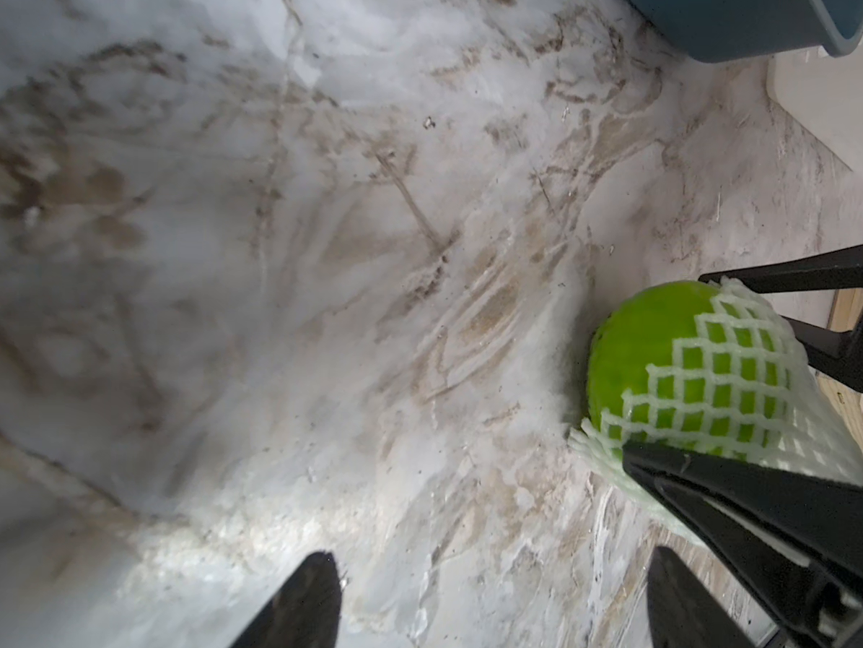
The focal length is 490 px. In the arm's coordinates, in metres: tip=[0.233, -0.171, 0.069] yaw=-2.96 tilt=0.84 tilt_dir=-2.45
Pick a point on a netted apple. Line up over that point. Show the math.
Netted apple: at (674, 367)
Where the gripper would land: (352, 478)
Error right in the picture ≈ 0.095 m
Error up in the picture ≈ 0.022 m
Picture right, in the arm's axes = (cos(yaw), sin(yaw)) = (cos(-2.96), sin(-2.96)) = (-0.984, -0.181)
Picture up, in the arm's axes = (-sin(yaw), cos(yaw)) = (0.181, -0.984)
Move = error right × picture right + error up × picture up = 0.095 × (-0.984, -0.181) + 0.022 × (0.181, -0.984) = (-0.089, -0.039) m
Goal = tip + move = (0.233, -0.171) + (-0.089, -0.039) = (0.144, -0.210) m
Length of the move = √((-0.089)² + (-0.039)²) = 0.097 m
Lined up before the move (within 0.02 m)? 0.097 ≥ 0.02, so no
